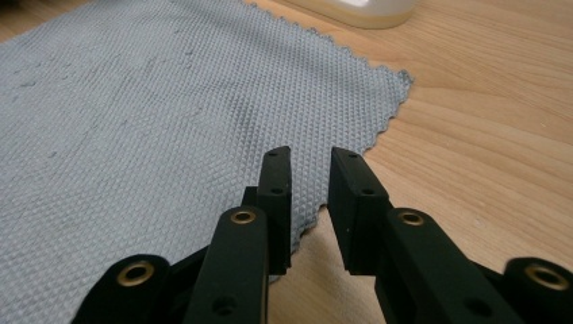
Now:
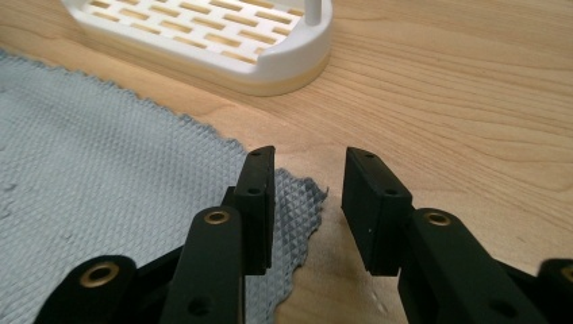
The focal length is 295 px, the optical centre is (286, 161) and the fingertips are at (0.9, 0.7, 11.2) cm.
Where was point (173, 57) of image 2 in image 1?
out of view
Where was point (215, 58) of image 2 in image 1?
out of view
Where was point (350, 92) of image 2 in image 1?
[427, 35]
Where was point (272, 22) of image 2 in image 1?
out of view
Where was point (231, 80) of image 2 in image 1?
[344, 12]
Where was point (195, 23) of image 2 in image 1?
out of view
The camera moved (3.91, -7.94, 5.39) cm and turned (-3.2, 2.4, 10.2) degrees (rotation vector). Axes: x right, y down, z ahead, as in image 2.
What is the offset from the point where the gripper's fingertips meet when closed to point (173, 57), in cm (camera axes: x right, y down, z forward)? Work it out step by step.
Same point in image 1: out of view, so can't triangulate
Depth by eye ~ 15.0 cm
Right of the camera = (x - centre x) * depth / focal length = (173 - 286) * 15.0 / 295 = -5.7 cm
Down from the camera = (y - centre y) * depth / focal length = (57 - 161) * 15.0 / 295 = -5.3 cm
From the fingertips = (right, down, depth) - fingertips = (-5.7, -5.3, 15.0) - (0.9, 0.7, 11.2) = (-6.6, -6.0, 3.8) cm
Between the fingers? no
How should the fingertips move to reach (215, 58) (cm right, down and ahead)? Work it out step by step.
Same point in image 1: out of view, so can't triangulate
Depth by eye ~ 14.0 cm
Right of the camera = (x - centre x) * depth / focal length = (215 - 286) * 14.0 / 295 = -3.4 cm
Down from the camera = (y - centre y) * depth / focal length = (58 - 161) * 14.0 / 295 = -4.9 cm
From the fingertips = (right, down, depth) - fingertips = (-3.4, -4.9, 14.0) - (0.9, 0.7, 11.2) = (-4.3, -5.6, 2.8) cm
Between the fingers? no
